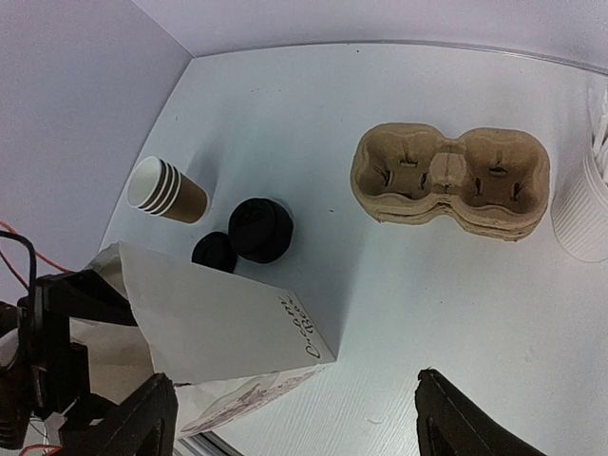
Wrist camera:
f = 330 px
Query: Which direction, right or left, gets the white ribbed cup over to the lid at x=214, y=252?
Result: Left
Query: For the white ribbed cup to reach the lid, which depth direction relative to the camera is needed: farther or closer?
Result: Farther
